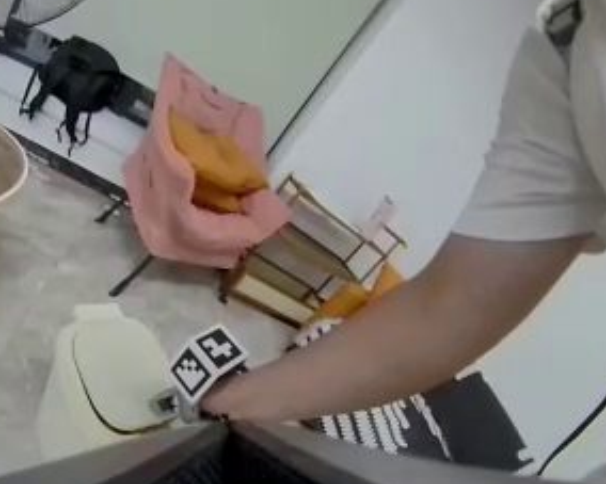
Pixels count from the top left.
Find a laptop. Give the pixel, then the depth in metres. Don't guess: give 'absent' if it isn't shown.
absent
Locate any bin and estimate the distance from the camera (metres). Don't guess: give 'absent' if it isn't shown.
103,380, 0.45 m
